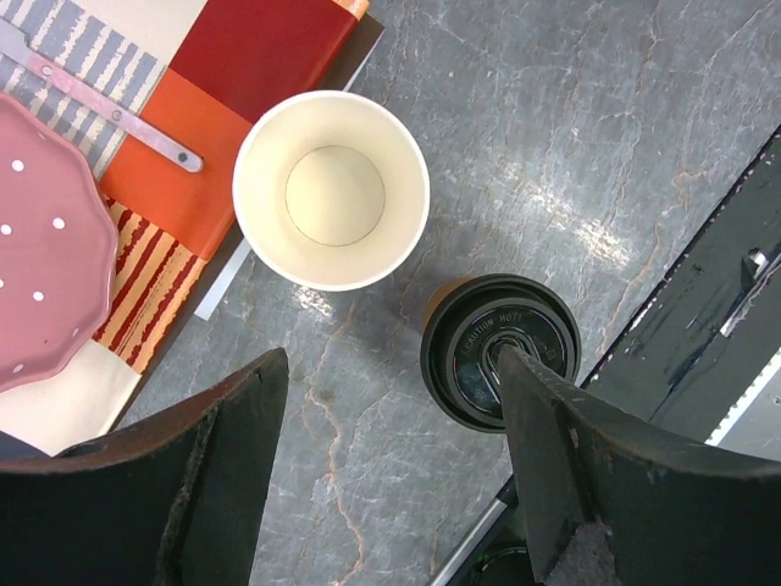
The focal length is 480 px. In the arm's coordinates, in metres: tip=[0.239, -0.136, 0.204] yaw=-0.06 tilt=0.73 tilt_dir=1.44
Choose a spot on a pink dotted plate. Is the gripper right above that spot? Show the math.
Pink dotted plate: at (57, 231)
Where the gripper would land: (378, 278)
Gap right in the picture ~ -0.207 m
Gap up in the picture ~ 0.036 m
Picture right, in the arm's axes = (cos(yaw), sin(yaw)) = (cos(-0.06), sin(-0.06)) = (0.998, -0.060)
Picture up, in the arm's axes = (-sin(yaw), cos(yaw)) = (0.060, 0.998)
Move = gap right * picture right + gap up * picture up = -0.207 * (0.998, -0.060) + 0.036 * (0.060, 0.998) = (-0.204, 0.048) m
Target = tip + move = (0.239, -0.136) + (-0.204, 0.048) = (0.035, -0.088) m
Distance to move = sqrt((-0.204)**2 + 0.048**2) = 0.210 m
Lined up (within 0.02 m)? 0.210 >= 0.02, so no
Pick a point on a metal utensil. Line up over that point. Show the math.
Metal utensil: at (137, 127)
Where the gripper would land: (378, 278)
Gap right in the picture ~ -0.152 m
Gap up in the picture ~ 0.101 m
Picture right, in the arm's axes = (cos(yaw), sin(yaw)) = (cos(-0.06), sin(-0.06)) = (0.998, -0.060)
Picture up, in the arm's axes = (-sin(yaw), cos(yaw)) = (0.060, 0.998)
Move = gap right * picture right + gap up * picture up = -0.152 * (0.998, -0.060) + 0.101 * (0.060, 0.998) = (-0.146, 0.110) m
Target = tip + move = (0.239, -0.136) + (-0.146, 0.110) = (0.093, -0.026) m
Distance to move = sqrt((-0.146)**2 + 0.110**2) = 0.183 m
Lined up to begin with (within 0.02 m)? 0.183 >= 0.02, so no
